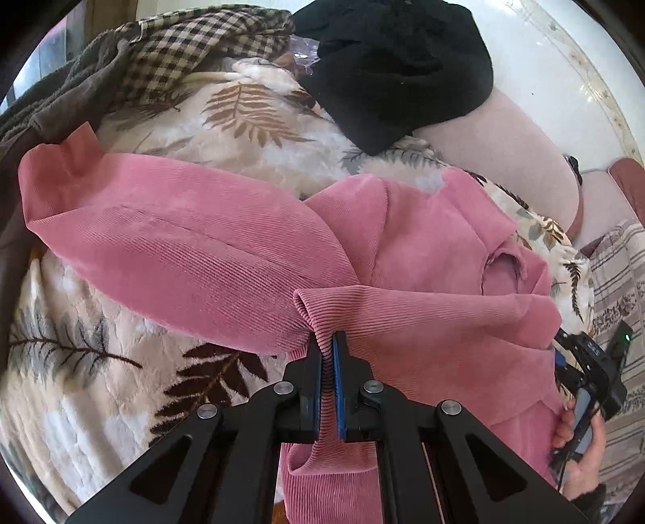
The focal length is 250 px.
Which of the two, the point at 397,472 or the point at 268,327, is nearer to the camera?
the point at 397,472

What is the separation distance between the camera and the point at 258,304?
124mm

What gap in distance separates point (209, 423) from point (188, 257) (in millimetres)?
85

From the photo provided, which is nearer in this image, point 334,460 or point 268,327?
point 334,460

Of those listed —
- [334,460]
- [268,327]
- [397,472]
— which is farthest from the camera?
[268,327]

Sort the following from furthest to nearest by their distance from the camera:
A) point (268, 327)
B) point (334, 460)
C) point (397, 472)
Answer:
point (268, 327) → point (334, 460) → point (397, 472)

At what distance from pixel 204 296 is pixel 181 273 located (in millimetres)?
17

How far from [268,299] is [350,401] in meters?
0.07

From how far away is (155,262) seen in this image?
0.11 meters

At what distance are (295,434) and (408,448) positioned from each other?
0.04 metres

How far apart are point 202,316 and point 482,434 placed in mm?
134

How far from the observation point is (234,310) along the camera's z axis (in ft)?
0.40

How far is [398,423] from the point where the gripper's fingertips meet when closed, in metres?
0.08

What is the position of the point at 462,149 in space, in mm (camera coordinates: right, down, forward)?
(305, -252, 434)

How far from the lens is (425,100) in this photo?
38.4 centimetres

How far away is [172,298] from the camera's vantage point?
0.382 feet

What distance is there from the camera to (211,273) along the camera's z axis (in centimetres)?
11.8

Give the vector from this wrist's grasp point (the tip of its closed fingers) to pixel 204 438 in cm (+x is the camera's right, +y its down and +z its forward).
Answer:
(-3.2, 1.3, -8.0)

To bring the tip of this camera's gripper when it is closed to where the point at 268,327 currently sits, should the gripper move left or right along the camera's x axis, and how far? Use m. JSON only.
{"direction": "left", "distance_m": 0.027}

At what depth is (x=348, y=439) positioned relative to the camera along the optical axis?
0.07 meters

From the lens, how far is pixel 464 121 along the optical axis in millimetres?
410

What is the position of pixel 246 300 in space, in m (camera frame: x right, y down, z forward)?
(-0.038, 0.018, 0.123)

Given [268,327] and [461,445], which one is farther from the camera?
[268,327]

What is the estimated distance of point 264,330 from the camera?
0.12 m

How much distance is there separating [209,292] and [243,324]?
24 mm

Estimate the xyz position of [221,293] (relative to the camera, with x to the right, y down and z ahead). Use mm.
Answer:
(-51, 14, 120)
